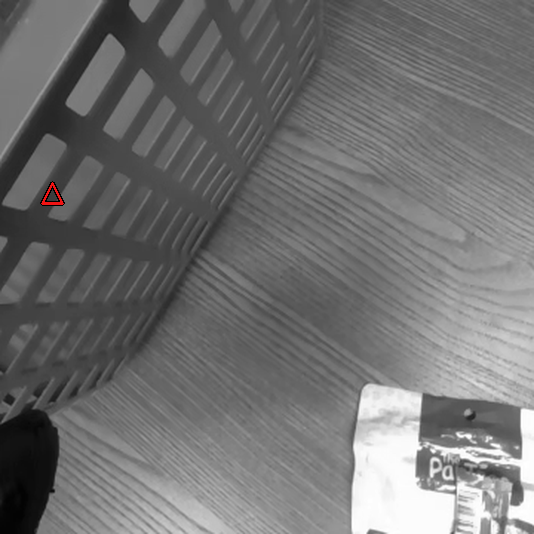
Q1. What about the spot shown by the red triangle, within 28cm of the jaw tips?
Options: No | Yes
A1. Yes

